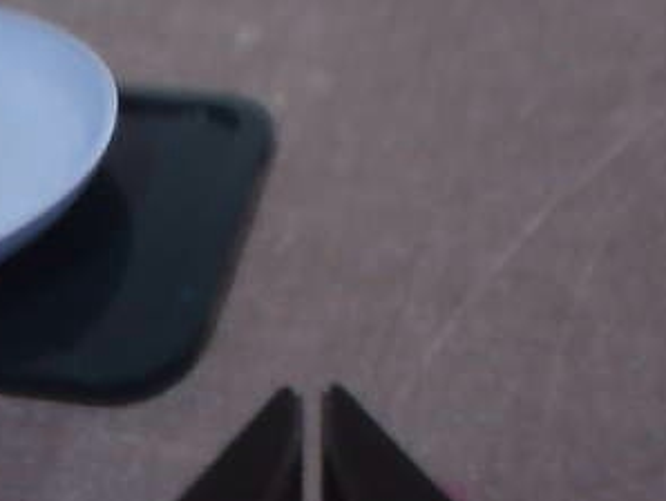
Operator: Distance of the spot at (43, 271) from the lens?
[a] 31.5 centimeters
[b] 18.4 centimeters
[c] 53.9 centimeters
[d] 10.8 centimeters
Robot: a
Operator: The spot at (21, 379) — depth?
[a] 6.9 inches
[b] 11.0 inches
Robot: b
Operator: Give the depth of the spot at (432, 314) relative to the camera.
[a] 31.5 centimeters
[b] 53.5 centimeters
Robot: a
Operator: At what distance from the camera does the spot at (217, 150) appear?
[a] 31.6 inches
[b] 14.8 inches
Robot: b
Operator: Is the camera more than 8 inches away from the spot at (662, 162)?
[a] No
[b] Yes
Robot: b
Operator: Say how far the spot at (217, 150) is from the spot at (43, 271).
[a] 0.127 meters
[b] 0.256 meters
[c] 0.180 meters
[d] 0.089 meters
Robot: d
